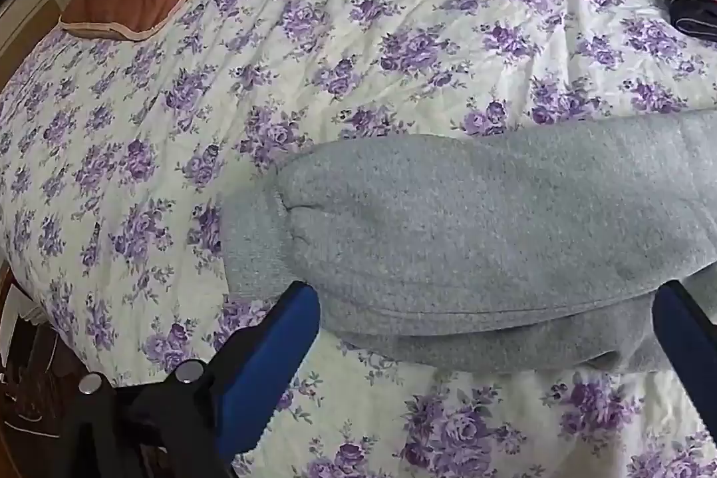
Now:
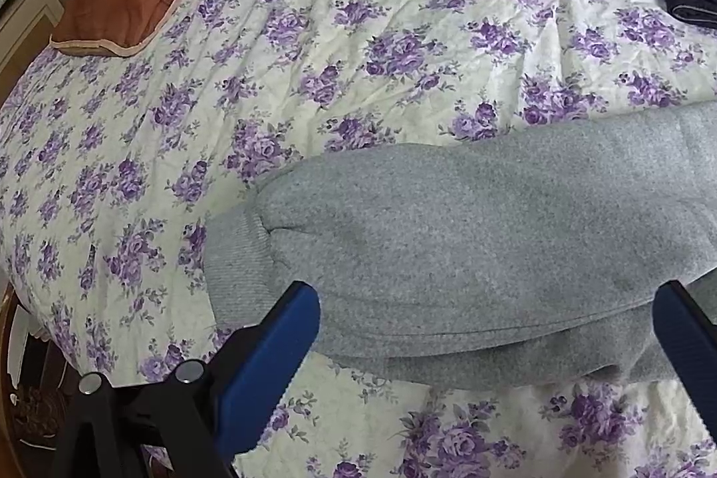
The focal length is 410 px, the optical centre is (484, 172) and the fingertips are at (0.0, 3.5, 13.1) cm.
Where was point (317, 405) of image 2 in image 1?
[323, 386]
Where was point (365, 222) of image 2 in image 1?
[385, 202]
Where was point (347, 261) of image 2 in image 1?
[365, 239]
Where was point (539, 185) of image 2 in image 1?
[549, 177]
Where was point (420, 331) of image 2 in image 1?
[433, 309]
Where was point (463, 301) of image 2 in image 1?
[476, 282]
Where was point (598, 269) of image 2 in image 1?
[602, 258]
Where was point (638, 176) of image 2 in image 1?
[641, 175]
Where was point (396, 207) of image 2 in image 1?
[414, 190]
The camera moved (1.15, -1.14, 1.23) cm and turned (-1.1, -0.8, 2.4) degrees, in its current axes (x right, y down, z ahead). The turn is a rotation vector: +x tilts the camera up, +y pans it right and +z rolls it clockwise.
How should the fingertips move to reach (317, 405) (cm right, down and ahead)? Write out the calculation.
In image 1: (323, 386)
Lens distortion: too large to triangulate
Depth: about 21.4 cm
Right of the camera: about -10.6 cm
Down from the camera: about 14.8 cm
From the fingertips = (right, down, depth) - fingertips = (-10.6, 14.8, 21.4) - (0.0, 3.5, 13.1) = (-10.6, 11.3, 8.3) cm
Would closing now pinch that exact spot? no
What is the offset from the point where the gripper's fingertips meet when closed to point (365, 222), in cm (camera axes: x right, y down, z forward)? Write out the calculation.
In image 1: (385, 202)
Lens distortion: too large to triangulate
Depth: about 20.3 cm
Right of the camera: about -6.1 cm
Down from the camera: about 2.5 cm
From the fingertips = (right, down, depth) - fingertips = (-6.1, 2.5, 20.3) - (0.0, 3.5, 13.1) = (-6.1, -1.0, 7.2) cm
Would closing now pinch that exact spot? no
